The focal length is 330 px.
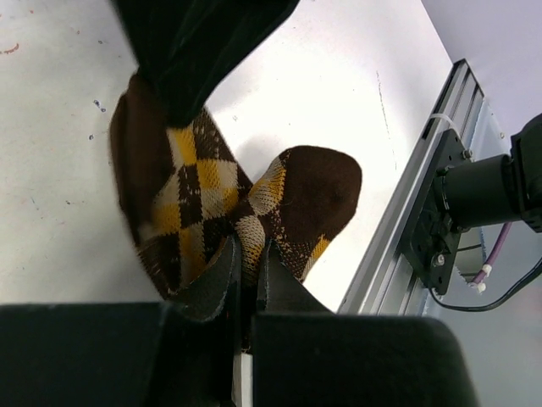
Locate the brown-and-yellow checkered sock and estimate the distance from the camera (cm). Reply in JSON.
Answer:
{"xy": [190, 199], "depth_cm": 14.9}

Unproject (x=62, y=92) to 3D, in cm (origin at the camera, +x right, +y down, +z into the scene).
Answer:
(-9.0, -4.9, 14.2)

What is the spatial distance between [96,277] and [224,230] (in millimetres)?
56

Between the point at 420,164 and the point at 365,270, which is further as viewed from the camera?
the point at 420,164

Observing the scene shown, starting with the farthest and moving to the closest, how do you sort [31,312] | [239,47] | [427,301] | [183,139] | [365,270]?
[427,301] > [365,270] > [183,139] > [239,47] > [31,312]

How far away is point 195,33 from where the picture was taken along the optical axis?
0.394 feet

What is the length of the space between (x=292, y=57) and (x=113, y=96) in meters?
0.141

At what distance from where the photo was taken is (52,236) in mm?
129

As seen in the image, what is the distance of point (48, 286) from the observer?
0.125 meters

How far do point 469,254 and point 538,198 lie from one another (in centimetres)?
13.3

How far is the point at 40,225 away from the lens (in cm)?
12.7

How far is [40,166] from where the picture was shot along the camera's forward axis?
0.131m

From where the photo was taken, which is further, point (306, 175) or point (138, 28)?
point (306, 175)

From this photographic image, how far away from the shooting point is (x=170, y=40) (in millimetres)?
120

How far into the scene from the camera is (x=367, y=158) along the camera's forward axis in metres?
0.282

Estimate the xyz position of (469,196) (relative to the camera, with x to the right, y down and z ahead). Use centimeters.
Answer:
(18.3, -0.9, 30.0)

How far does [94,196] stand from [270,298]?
3.95 inches

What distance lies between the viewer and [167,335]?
3.7cm
